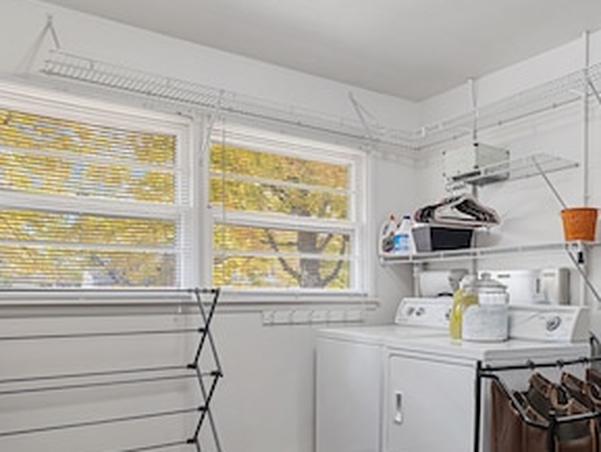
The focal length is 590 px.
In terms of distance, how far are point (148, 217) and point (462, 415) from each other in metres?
1.85

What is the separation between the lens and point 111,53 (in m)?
3.14

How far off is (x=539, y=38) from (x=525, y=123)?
1.46 ft

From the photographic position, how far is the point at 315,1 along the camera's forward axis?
2733mm

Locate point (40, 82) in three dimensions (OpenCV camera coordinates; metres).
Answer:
(-1.07, -0.60, 3.01)

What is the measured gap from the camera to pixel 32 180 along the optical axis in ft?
9.92

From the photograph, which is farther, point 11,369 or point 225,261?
point 225,261

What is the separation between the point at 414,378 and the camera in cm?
244

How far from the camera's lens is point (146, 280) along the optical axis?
10.4ft

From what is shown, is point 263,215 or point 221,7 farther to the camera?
point 263,215

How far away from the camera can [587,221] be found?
8.02 feet

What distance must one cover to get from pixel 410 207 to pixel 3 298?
221cm

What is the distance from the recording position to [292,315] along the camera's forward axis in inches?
133

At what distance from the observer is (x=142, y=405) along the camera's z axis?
3.03 m

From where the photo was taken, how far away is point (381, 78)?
3.56m

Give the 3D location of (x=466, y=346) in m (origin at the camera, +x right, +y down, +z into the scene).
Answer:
(0.67, 0.49, 2.30)

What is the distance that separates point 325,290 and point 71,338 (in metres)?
1.32

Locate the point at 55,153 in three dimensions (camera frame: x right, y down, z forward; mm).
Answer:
(-1054, -307, 3082)

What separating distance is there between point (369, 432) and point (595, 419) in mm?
1235

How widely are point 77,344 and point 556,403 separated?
2.13 m
